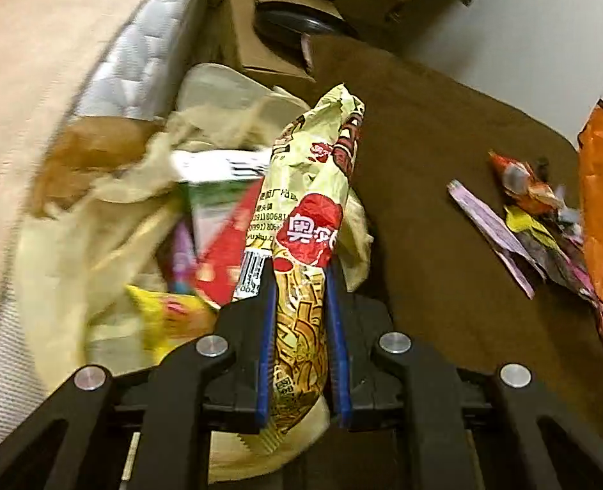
Question: Depth comparison between the spot at (242, 386) and the spot at (467, 55): which is farther? Use a full sentence.
Answer: When the spot at (242, 386) and the spot at (467, 55) are compared by camera distance, the farther is the spot at (467, 55).

Question: Give me the depth of the spot at (219, 426). Use a full sentence.
Answer: Relative to the camera, the spot at (219, 426) sits at a depth of 7.1 centimetres.

Question: the depth at the spot at (151, 246)? Use a full sentence.
Answer: The camera's distance to the spot at (151, 246) comes out to 22.6 centimetres.

